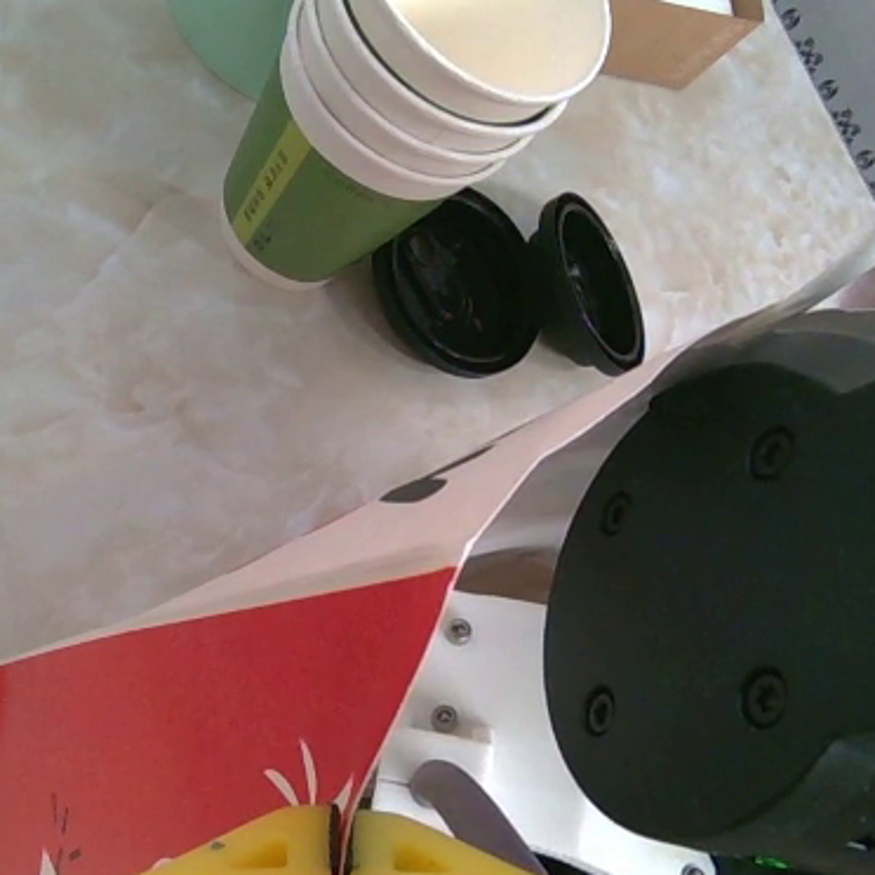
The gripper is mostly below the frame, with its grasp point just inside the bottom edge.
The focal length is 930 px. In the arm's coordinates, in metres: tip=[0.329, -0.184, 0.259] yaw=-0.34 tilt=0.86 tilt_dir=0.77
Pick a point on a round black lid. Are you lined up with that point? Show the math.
Round black lid: at (452, 278)
Spot straight below the gripper: (184, 839)
Offset right in the image ≈ 0.170 m
Offset up in the image ≈ 0.236 m
Image right, in the arm's axes = (cos(yaw), sin(yaw)) = (cos(-0.34), sin(-0.34)) = (0.943, -0.333)
Image up, in the arm's axes = (-sin(yaw), cos(yaw)) = (0.333, 0.943)
Move = offset right * image right + offset up * image up = 0.170 * (0.943, -0.333) + 0.236 * (0.333, 0.943) = (0.239, 0.166) m
New position = tip + move = (0.329, -0.184) + (0.239, 0.166) = (0.568, -0.018) m
Length of the move = sqrt(0.239^2 + 0.166^2) = 0.291 m
Lined up (within 0.02 m)? 0.291 >= 0.02, so no
